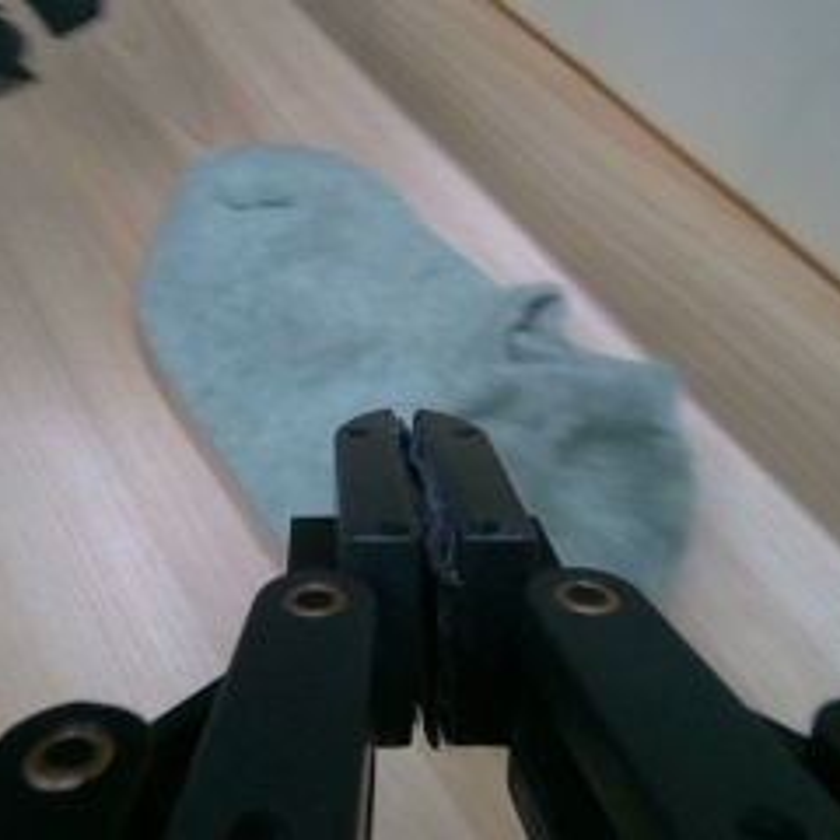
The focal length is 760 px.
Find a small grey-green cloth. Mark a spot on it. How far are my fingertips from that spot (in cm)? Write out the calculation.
Where the fingertips would meet: at (398, 463), depth ≈ 11.2 cm
Small grey-green cloth: at (320, 316), depth ≈ 17.9 cm
Ahead = object depth − fingertip depth = 17.9 − 11.2 = 6.7 cm
Right of the fingertips ≈ -1.3 cm
Down from the fingertips ≈ -3.1 cm
Straight-line distance = √(ahead² + right² + down²) = √(6.7² + (-1.3)² + (-3.1)²) = 7.5 cm
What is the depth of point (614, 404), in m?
0.161
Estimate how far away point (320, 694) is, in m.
0.054
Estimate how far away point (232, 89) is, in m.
0.227
